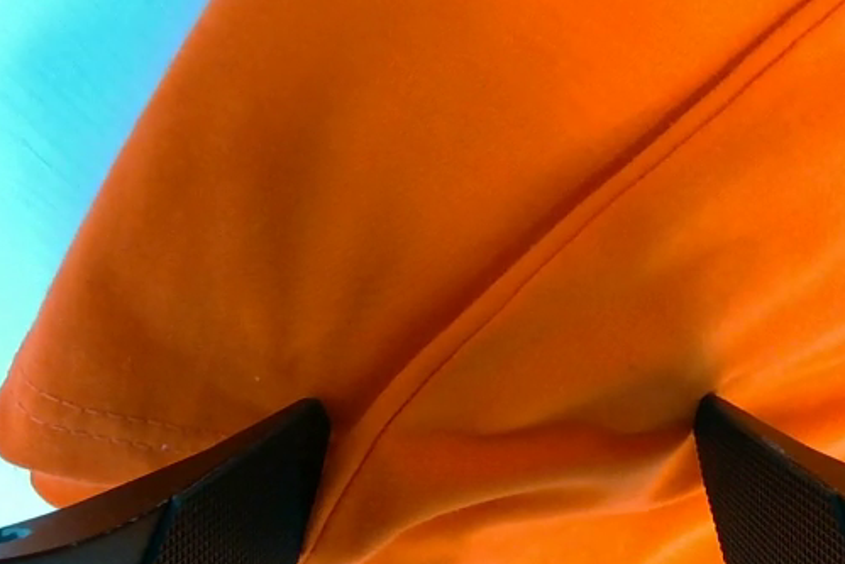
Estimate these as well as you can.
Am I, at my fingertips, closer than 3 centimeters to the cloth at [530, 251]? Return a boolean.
false
